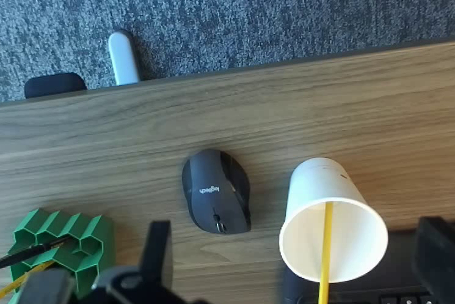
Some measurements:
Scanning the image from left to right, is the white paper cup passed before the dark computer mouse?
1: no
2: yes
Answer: 1: no
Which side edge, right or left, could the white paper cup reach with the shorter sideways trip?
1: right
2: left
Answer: 1: right
